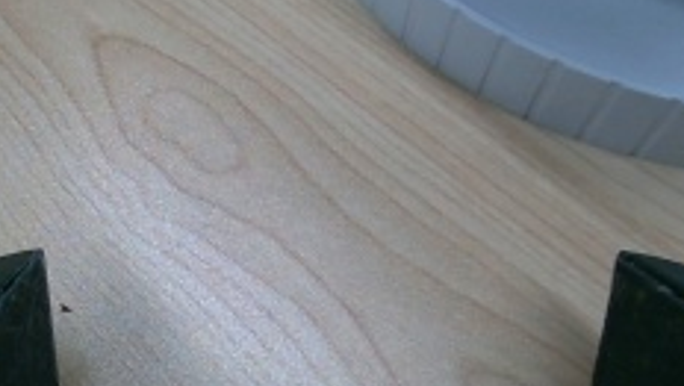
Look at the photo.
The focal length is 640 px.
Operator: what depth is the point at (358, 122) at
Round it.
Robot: 13 cm
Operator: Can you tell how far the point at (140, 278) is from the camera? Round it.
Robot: 10 cm
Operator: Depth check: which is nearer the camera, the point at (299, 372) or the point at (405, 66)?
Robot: The point at (299, 372)
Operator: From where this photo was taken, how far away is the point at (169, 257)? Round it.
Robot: 11 cm
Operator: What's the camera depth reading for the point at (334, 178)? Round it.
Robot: 12 cm
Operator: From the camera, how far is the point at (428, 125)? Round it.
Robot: 13 cm
